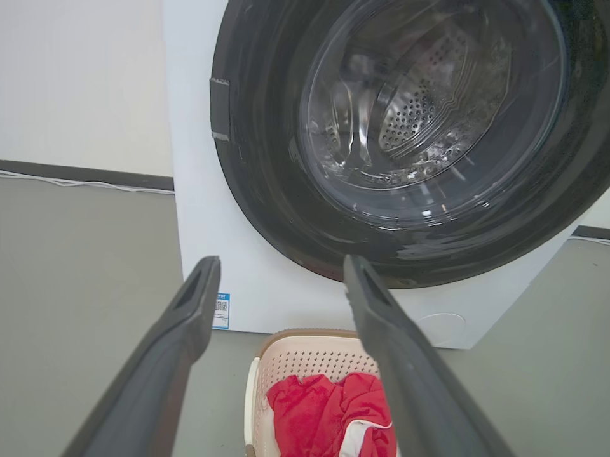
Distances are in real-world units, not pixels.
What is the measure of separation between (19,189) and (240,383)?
98.5cm

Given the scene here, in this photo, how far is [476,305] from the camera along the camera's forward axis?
602mm

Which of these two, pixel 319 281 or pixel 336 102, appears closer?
pixel 336 102

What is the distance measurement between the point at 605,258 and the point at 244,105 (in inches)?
58.66

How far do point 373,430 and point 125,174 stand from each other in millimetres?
1089

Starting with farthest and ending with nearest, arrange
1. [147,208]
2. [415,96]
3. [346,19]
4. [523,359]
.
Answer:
[147,208], [523,359], [415,96], [346,19]

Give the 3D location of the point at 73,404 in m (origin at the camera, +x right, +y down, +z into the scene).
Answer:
(-0.402, 0.307, 0.496)

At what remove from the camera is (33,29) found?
794mm

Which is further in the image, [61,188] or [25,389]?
[61,188]

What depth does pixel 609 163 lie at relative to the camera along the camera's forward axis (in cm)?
40.0

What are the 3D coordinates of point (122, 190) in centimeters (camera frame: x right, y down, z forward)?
(-63.4, -13.5, 105.6)

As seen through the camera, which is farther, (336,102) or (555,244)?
(555,244)

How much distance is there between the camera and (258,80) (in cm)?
34.1

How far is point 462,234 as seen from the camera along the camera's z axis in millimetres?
476

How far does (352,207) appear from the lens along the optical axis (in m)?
0.469

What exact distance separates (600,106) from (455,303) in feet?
1.201

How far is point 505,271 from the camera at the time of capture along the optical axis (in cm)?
55.4

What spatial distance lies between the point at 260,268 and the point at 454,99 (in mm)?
376

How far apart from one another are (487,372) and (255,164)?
67.0cm

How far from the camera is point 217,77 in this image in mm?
326

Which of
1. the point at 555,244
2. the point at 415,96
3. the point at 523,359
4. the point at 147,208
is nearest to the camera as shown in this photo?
the point at 415,96

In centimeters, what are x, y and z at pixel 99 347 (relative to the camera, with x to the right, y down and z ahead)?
(-41.3, 23.9, 58.8)

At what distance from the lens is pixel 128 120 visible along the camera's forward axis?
963 millimetres
